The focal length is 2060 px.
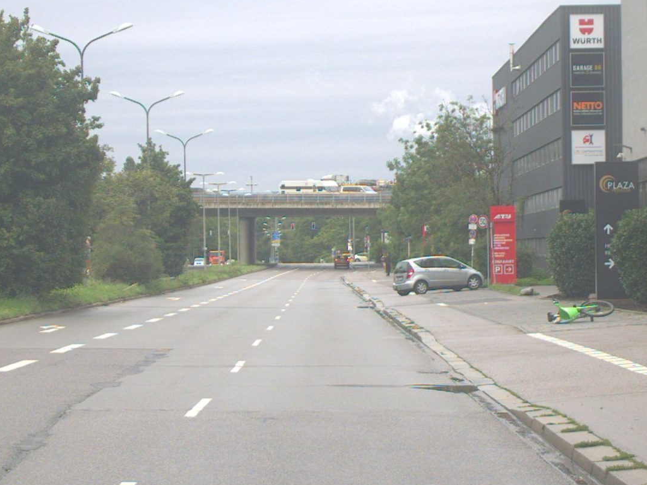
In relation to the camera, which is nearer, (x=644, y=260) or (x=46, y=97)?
(x=644, y=260)

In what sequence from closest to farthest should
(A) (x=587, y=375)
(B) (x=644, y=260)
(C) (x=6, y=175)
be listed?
(A) (x=587, y=375) < (B) (x=644, y=260) < (C) (x=6, y=175)

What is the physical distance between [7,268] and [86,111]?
16.5 ft

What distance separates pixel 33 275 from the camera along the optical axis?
56545 millimetres

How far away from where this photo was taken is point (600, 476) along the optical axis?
14.9 m

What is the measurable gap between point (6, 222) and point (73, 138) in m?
3.02

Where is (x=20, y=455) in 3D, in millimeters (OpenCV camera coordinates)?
(-2355, 1643, 15996)

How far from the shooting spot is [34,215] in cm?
5632

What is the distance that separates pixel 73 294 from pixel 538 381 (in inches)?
1520

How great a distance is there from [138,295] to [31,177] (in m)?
21.5

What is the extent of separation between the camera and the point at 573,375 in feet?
85.4

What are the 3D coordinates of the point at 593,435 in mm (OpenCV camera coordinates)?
(2196, 1561, 16804)

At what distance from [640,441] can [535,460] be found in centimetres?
80

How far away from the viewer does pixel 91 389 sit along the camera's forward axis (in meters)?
24.6

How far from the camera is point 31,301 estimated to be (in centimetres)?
5476

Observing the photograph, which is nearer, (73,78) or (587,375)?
(587,375)

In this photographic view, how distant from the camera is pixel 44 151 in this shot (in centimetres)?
5650

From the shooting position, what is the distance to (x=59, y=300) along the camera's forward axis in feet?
184

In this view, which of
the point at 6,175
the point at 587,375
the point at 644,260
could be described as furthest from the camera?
the point at 6,175

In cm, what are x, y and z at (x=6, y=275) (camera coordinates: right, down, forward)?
(-866, 89, 5623)

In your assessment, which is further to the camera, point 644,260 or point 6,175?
point 6,175

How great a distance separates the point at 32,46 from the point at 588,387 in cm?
3612

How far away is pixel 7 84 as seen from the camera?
185 feet
